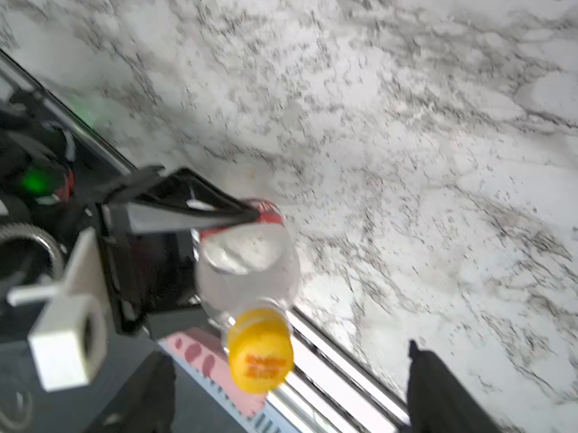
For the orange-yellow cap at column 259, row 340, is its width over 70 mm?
no

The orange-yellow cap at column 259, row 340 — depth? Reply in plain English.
The distance between the lens and the orange-yellow cap at column 259, row 340 is 18.6 cm.

